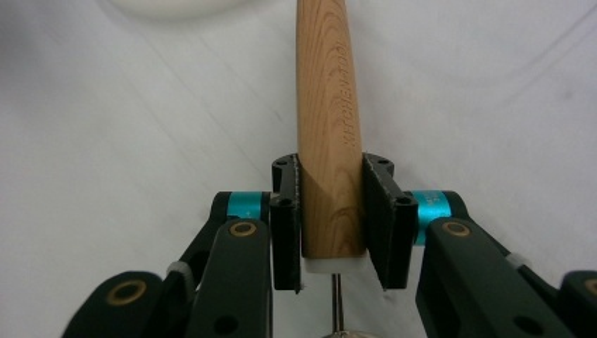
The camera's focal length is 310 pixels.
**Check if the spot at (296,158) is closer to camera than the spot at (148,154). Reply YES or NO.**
YES

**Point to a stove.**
not in view

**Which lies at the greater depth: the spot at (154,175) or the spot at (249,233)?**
the spot at (154,175)

